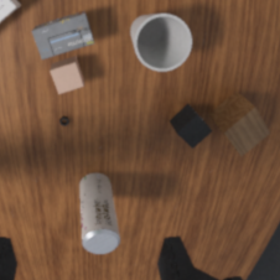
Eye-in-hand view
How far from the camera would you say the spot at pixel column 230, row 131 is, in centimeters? 41.8 cm
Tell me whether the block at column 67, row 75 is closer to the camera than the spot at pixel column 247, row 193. yep
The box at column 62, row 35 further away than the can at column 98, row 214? nope
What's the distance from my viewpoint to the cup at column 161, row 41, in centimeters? 38.3 cm
